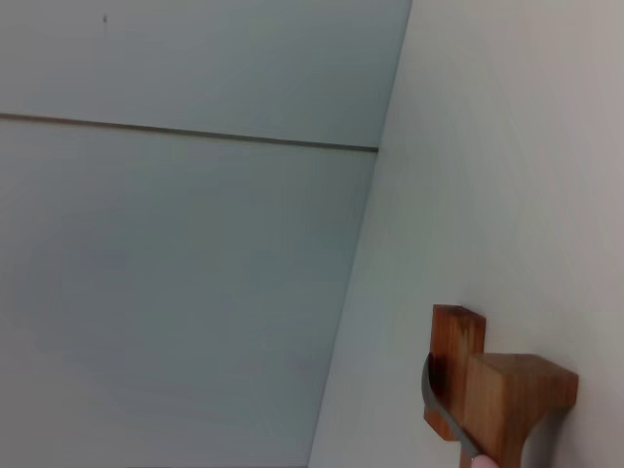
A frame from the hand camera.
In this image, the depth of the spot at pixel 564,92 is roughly 24 cm.
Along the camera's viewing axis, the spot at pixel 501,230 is 28 cm out.
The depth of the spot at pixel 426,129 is 40 cm.
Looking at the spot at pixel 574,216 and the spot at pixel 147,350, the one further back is the spot at pixel 147,350.
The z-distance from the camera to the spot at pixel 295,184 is 52 cm.
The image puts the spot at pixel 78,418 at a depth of 59 cm.
